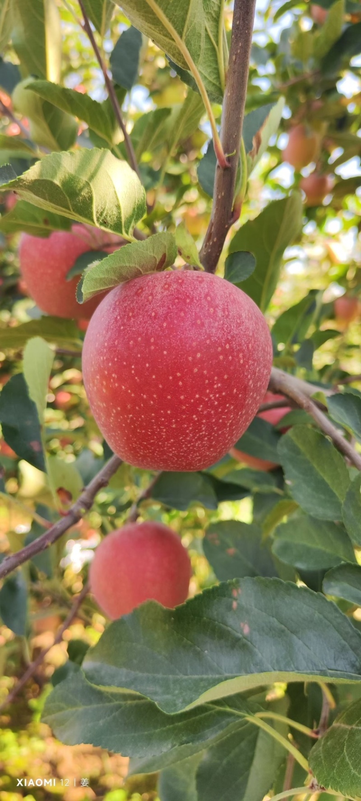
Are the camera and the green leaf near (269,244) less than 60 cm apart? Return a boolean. True
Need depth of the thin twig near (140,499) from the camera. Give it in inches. 14.0 in.
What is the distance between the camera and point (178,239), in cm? 21.0 cm.
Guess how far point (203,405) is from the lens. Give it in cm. 20.8 cm.
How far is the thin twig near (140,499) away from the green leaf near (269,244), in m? 0.146 m.
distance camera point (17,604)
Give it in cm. 32.5 cm.
